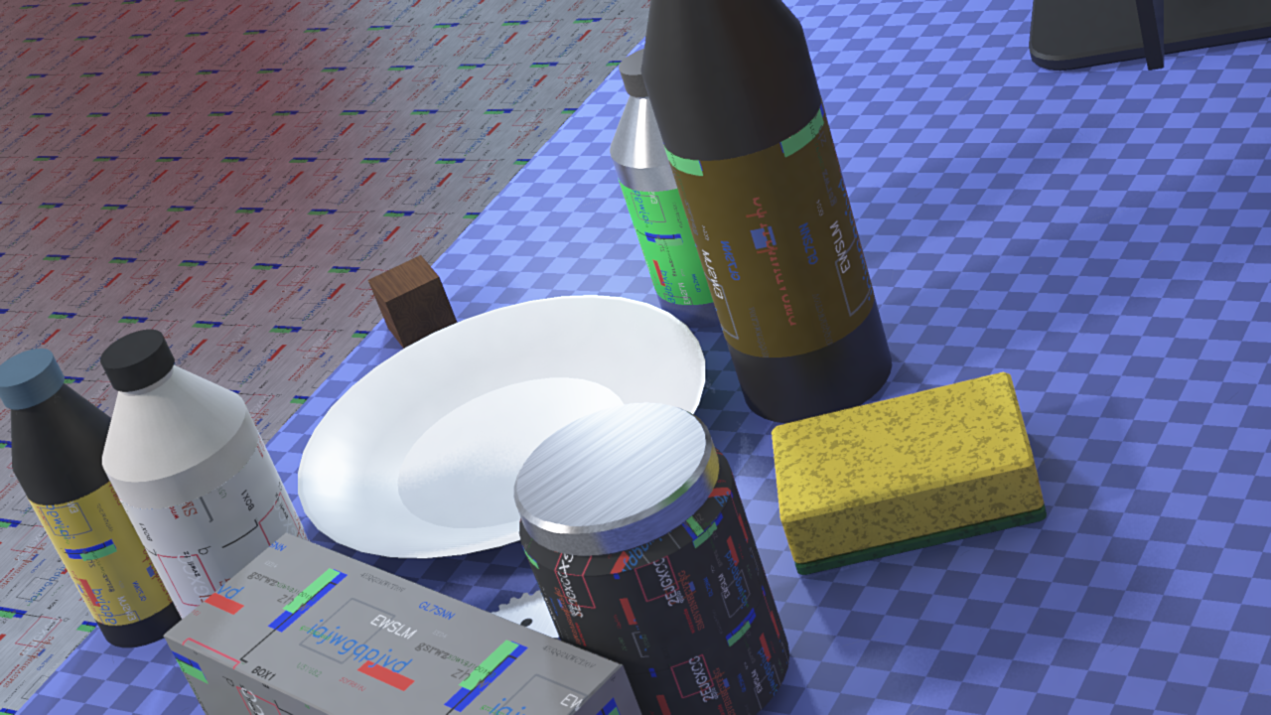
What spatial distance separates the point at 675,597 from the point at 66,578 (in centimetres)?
203.6

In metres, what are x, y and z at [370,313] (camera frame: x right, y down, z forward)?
(-0.377, -0.063, 3.071)

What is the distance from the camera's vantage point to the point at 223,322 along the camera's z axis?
3176 millimetres

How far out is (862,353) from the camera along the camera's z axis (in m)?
1.04

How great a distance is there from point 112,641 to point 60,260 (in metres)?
2.57

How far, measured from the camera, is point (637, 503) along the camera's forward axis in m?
0.82

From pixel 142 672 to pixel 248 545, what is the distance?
0.10 m

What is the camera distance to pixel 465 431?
112.1 cm

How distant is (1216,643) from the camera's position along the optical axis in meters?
0.85

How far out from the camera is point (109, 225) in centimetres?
357.5

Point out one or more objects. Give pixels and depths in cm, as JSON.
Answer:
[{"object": "plate", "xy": [482, 418], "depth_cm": 112.7}]

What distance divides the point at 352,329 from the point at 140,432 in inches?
82.53

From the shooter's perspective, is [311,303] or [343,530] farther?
[311,303]

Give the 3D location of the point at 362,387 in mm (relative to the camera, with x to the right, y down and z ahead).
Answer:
(-145, 16, 1148)

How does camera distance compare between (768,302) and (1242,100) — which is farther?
(1242,100)

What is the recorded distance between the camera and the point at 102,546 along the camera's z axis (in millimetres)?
1019

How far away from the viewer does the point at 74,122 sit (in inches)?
157.49

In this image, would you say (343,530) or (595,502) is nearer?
(595,502)
